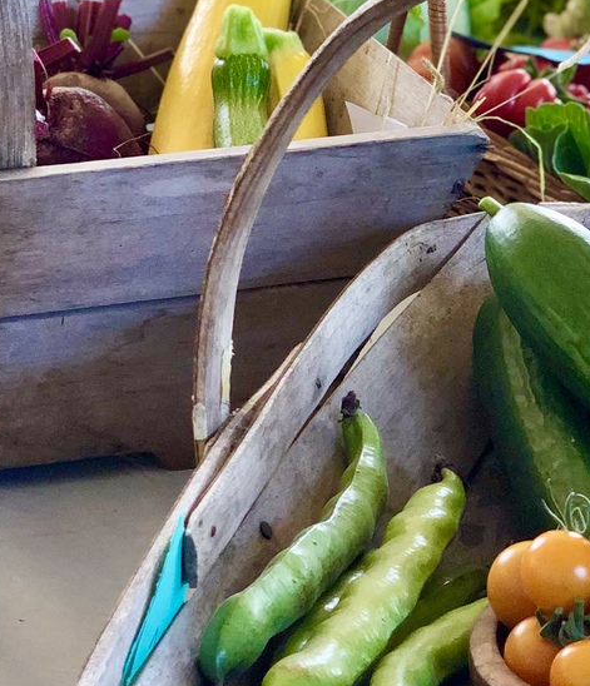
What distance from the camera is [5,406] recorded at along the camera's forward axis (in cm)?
92

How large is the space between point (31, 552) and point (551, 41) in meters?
0.62

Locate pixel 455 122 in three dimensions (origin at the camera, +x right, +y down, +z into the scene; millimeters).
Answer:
(94, -130, 976)

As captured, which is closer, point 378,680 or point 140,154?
point 378,680

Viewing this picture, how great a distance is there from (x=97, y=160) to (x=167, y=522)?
0.29 metres

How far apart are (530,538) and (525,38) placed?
61cm

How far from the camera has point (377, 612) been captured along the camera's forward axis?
73cm

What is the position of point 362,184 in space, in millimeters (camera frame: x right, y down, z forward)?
(38, -88, 929)

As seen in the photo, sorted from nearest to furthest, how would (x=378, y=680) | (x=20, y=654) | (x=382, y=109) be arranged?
1. (x=378, y=680)
2. (x=20, y=654)
3. (x=382, y=109)

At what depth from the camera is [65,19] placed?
3.73 ft

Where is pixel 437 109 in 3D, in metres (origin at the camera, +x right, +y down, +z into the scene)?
(0.09, -0.14, 0.99)

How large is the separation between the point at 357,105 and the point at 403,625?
16.1 inches

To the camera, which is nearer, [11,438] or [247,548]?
[247,548]

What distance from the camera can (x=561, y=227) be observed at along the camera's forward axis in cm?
85

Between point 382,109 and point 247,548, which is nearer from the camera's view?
point 247,548

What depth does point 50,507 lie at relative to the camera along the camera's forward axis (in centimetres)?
95

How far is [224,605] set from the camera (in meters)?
0.71

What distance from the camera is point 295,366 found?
81 centimetres

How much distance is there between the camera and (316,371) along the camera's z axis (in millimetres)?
825

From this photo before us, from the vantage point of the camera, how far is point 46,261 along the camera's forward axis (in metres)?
0.88

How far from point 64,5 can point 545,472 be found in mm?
518

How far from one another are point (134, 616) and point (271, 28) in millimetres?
577

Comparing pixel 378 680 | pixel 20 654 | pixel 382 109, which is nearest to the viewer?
pixel 378 680
